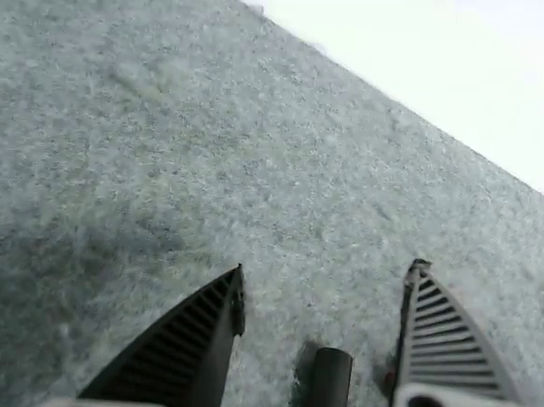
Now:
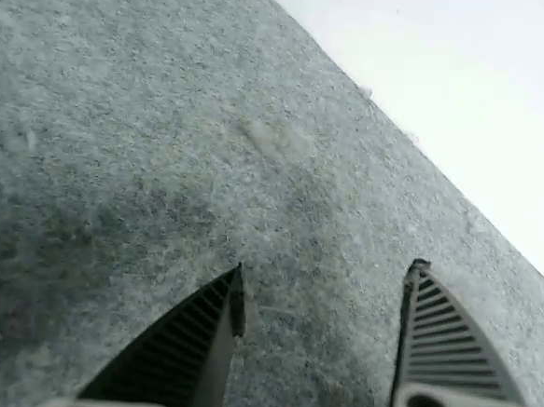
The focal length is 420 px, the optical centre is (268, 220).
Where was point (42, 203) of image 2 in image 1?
out of view
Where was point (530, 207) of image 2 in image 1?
[451, 88]
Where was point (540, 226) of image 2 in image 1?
[466, 105]
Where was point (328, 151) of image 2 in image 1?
[224, 80]
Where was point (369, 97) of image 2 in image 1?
[262, 13]
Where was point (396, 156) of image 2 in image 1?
[303, 70]
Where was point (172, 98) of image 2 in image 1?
[20, 59]
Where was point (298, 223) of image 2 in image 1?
[199, 161]
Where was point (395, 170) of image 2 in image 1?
[304, 84]
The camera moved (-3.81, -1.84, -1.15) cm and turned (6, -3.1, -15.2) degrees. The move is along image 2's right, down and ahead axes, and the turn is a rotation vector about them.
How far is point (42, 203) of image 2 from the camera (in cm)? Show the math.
Match in image 1: out of view, so can't triangulate
Depth by eye ≈ 17.6 cm
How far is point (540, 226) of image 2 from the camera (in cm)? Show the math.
Match in image 1: (466, 105)
Lens distortion: small
Corrected for the turn = (466, 105) rotated by (-6, 3.1, 15.2) degrees = (509, 207)
Disparity in x = 509 - 540 = -31 px
Pixels from centre = 509 - 268 = 241 px
Depth = (focal length * move right - pixels from centre * move ahead) / disparity = (420 * (-3.81) - 241 * (-1.15)) / (-31) = (-1600.2 - (-277.15)) / (-31) = -1323.05 / (-31) = 42.7 cm
